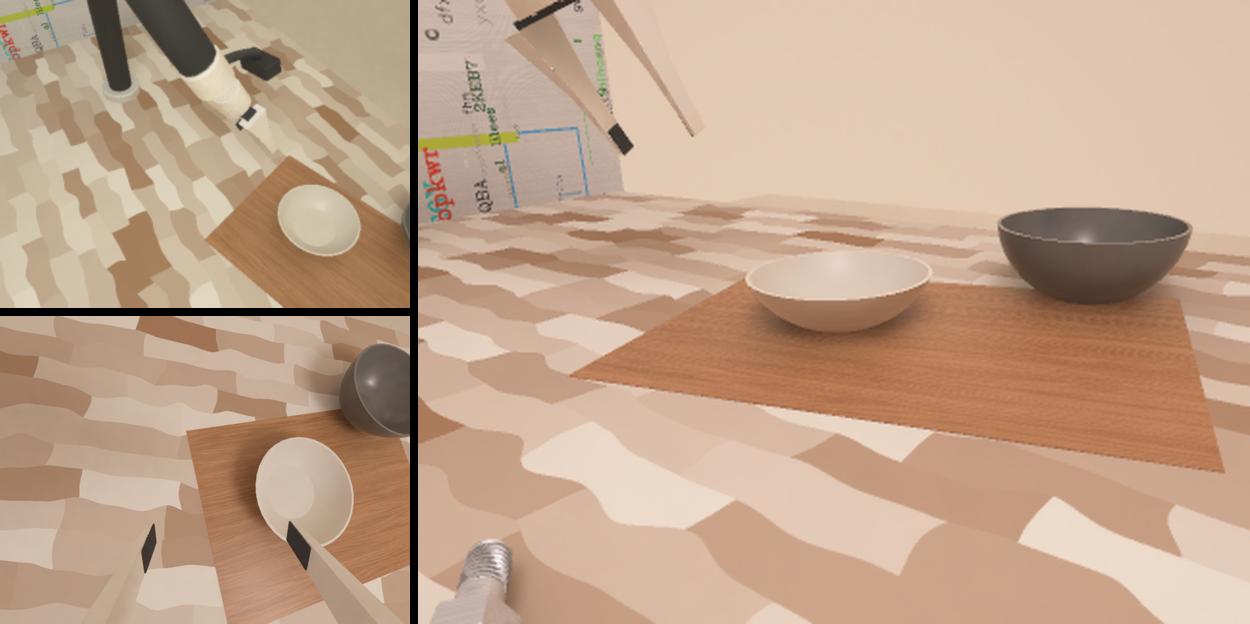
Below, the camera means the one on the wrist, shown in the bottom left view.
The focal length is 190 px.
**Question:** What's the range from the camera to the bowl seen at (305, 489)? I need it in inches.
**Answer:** 10.8 inches

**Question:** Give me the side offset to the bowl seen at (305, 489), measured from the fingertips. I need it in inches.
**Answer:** 5.5 inches right

